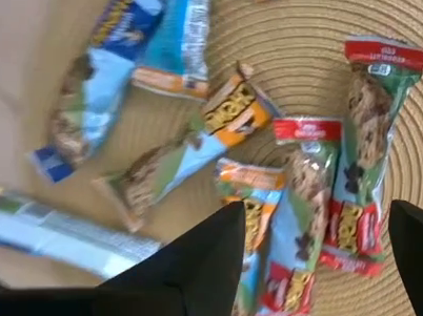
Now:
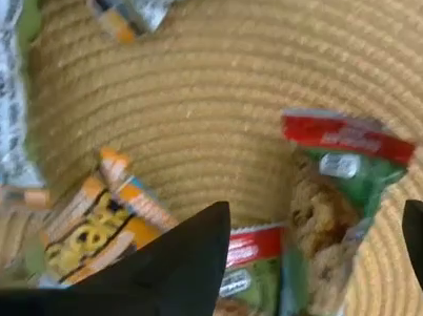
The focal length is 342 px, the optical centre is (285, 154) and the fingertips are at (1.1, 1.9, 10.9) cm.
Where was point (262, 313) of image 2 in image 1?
[327, 169]
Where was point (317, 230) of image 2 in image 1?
[364, 108]
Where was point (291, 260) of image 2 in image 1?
[347, 135]
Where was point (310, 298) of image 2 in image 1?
[359, 154]
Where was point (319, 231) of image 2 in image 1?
[365, 109]
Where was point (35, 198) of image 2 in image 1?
[200, 88]
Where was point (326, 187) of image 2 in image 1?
[371, 81]
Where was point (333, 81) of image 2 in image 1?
[379, 25]
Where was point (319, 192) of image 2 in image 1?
[366, 84]
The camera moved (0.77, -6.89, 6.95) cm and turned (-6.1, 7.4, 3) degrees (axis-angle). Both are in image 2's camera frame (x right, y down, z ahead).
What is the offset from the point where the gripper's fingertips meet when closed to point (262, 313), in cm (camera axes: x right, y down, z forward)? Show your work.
Match in image 1: (327, 169)
Lens distortion: small
With the camera's turn undone = (327, 169) rotated by (6.1, -7.4, -3) degrees = (282, 131)
Disparity in y = 131 - 313 = -182 px
Pixels from centre = 131 - 154 = -23 px
Depth = (focal length * move down - pixels from centre * move ahead) / disparity = (342 * (-6.89) - (-23) * 6.95) / (-182) = (-2356.38 - (-159.85)) / (-182) = -2196.53 / (-182) = 12.1 cm
Right of the camera = (x - centre x) * depth / focal length = (262 - 285) * 12.1 / 342 = -0.8 cm
Down from the camera = (y - centre y) * depth / focal length = (313 - 154) * 12.1 / 342 = 5.6 cm
From the fingertips = (right, down, depth) - fingertips = (-0.8, 5.6, 12.1) - (1.1, 1.9, 10.9) = (-1.9, 3.7, 1.2) cm
If I closed now, would that point be between the fingertips? no
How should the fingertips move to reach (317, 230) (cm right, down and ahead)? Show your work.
Match in image 1: (364, 108)
Lens distortion: small
With the camera's turn undone = (364, 108) rotated by (6.1, -7.4, -3) degrees = (316, 69)
Disparity in y = 69 - 230 = -161 px
Pixels from centre = 69 - 154 = -85 px
Depth = (focal length * move down - pixels from centre * move ahead) / disparity = (342 * (-6.89) - (-85) * 6.95) / (-161) = (-2356.38 - (-590.75)) / (-161) = -1765.63 / (-161) = 11.0 cm
Right of the camera = (x - centre x) * depth / focal length = (317 - 285) * 11.0 / 342 = 1.0 cm
Down from the camera = (y - centre y) * depth / focal length = (230 - 154) * 11.0 / 342 = 2.4 cm
From the fingertips = (right, down, depth) - fingertips = (1.0, 2.4, 11.0) - (1.1, 1.9, 10.9) = (-0.1, 0.5, 0.1) cm
If I closed now, would that point be between the fingertips? yes
